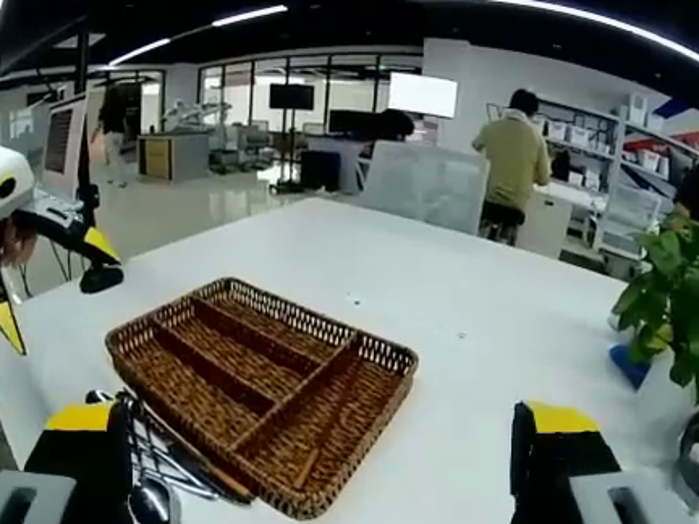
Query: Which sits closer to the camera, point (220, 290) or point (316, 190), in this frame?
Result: Point (220, 290)
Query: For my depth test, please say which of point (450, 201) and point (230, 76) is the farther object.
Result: Point (230, 76)
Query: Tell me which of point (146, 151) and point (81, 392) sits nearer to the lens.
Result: Point (81, 392)
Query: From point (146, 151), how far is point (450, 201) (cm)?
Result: 535.2 centimeters
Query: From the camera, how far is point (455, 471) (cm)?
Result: 31.3 centimeters
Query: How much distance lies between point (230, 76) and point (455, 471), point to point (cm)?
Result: 711.1 centimeters
